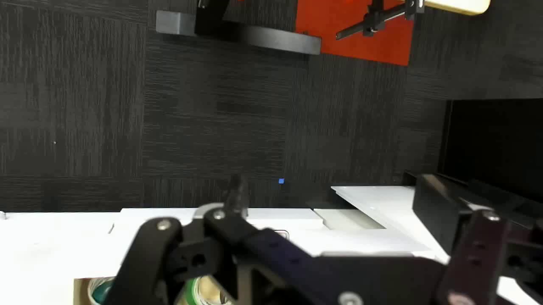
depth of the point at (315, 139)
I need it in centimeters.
151.1 cm

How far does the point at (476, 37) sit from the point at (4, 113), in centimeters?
218.8 cm

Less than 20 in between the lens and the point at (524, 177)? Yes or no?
no

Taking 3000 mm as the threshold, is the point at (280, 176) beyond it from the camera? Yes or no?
no

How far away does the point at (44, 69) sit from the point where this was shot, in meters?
1.172 m

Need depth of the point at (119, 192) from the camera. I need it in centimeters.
131.3 cm

